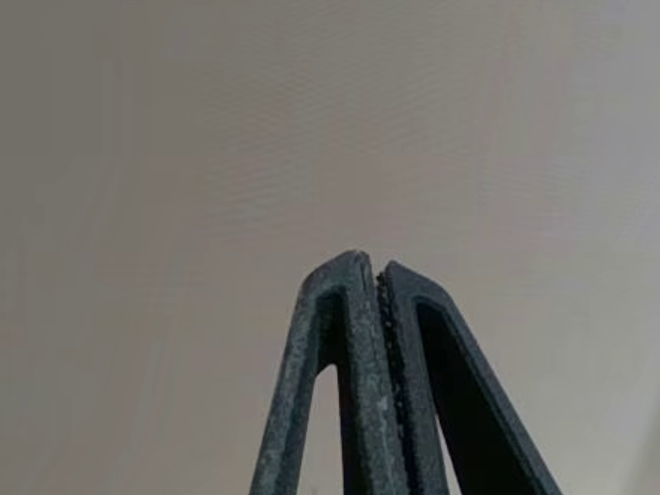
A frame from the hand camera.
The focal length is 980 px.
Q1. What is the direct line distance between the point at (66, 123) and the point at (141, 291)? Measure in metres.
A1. about 0.121 metres

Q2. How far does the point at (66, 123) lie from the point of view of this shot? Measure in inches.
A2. about 21.3 inches

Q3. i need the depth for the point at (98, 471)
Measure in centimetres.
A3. about 70.7 centimetres

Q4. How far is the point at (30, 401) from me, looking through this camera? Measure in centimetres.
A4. about 66.7 centimetres

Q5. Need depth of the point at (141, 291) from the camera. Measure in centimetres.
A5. about 60.9 centimetres

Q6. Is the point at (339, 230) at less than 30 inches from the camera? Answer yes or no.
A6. yes

